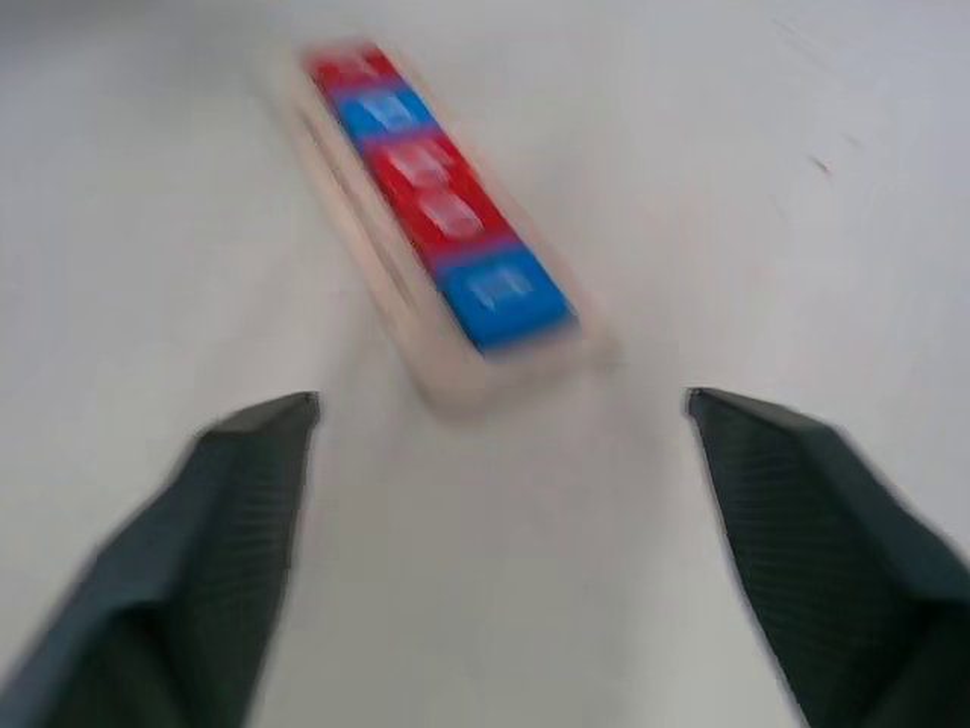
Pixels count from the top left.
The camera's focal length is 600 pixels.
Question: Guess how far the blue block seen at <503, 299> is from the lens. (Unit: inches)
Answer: Approx. 7.0 in.

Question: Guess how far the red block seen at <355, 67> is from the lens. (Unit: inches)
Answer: Approx. 9.4 in.

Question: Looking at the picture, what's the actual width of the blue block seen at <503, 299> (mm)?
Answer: Approx. 31 mm.

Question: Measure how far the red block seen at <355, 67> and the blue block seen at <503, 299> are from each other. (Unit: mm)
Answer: Approx. 132 mm.

